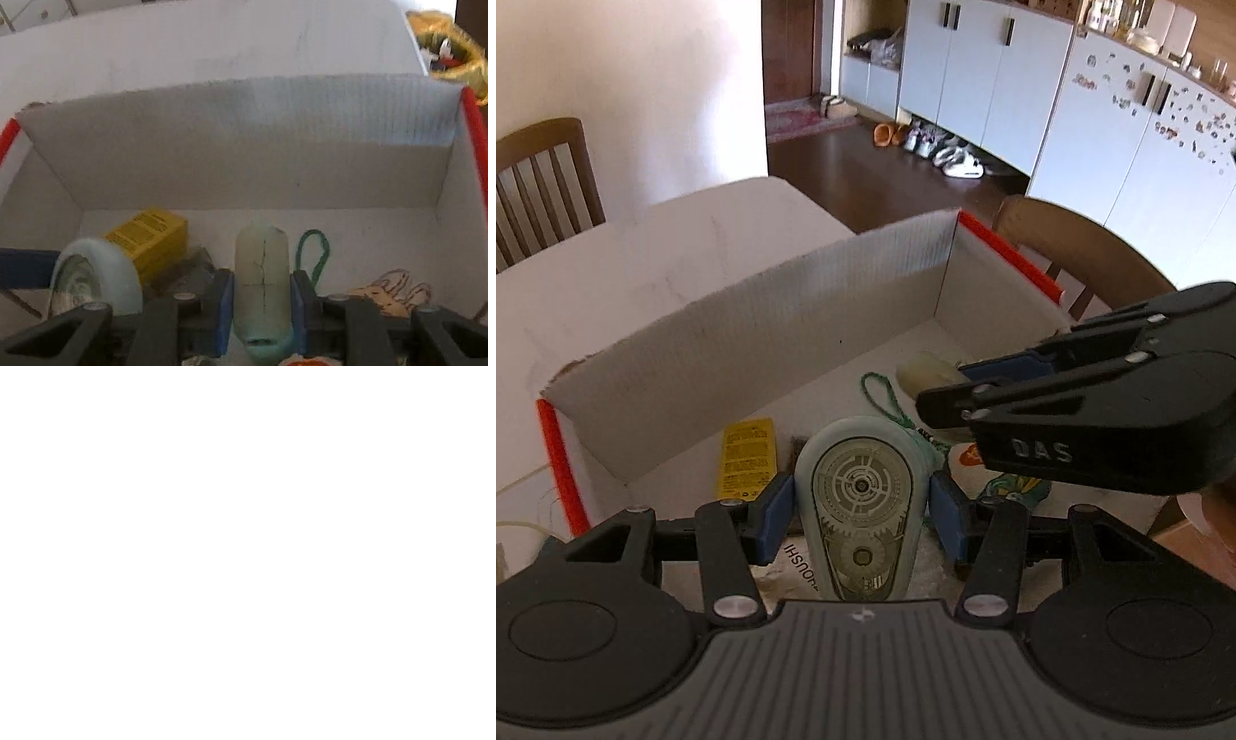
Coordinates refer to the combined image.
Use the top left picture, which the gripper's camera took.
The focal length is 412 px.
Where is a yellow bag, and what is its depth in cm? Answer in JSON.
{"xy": [459, 48], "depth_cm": 107.8}
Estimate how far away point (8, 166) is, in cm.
22.9
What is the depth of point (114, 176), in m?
0.276
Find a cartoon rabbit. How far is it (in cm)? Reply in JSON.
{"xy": [388, 287], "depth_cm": 20.8}
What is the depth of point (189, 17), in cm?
48.3
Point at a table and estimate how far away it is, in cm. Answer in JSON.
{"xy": [226, 37], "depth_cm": 43.6}
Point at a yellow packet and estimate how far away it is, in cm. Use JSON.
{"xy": [148, 238], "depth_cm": 24.0}
